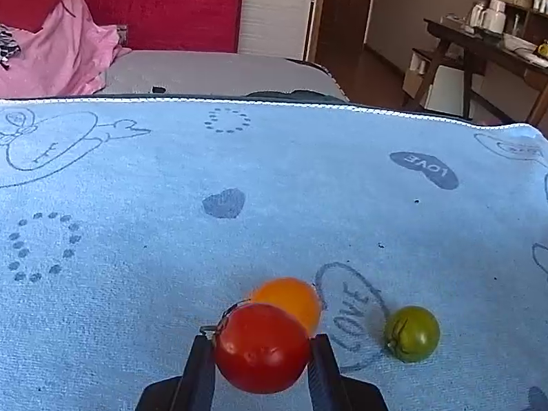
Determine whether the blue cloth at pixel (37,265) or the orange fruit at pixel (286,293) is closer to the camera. orange fruit
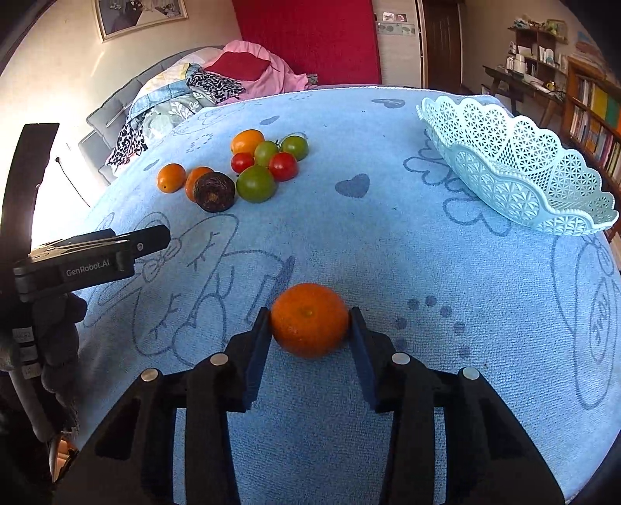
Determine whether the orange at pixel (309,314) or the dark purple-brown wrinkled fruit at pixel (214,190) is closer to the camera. orange
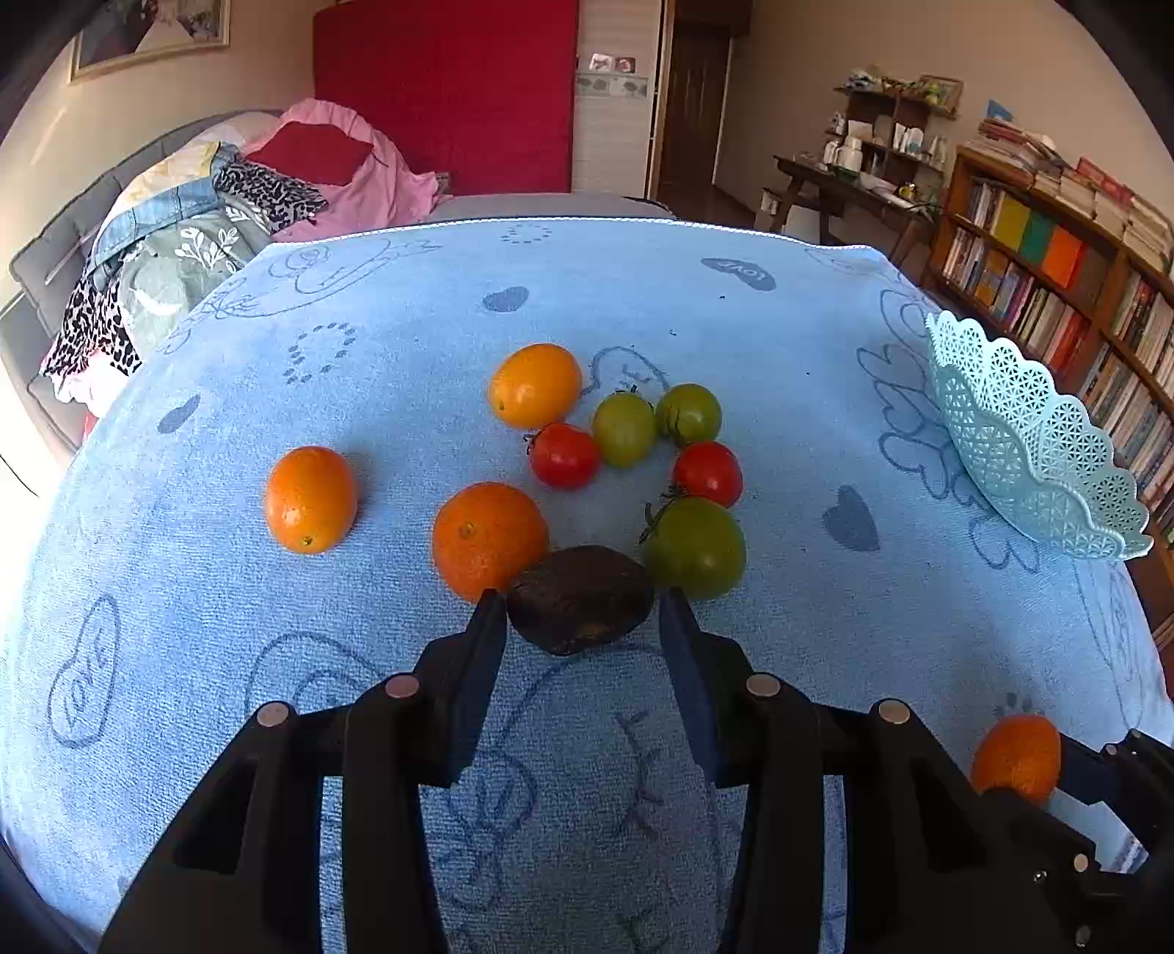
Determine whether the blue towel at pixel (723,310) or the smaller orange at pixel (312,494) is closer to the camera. smaller orange
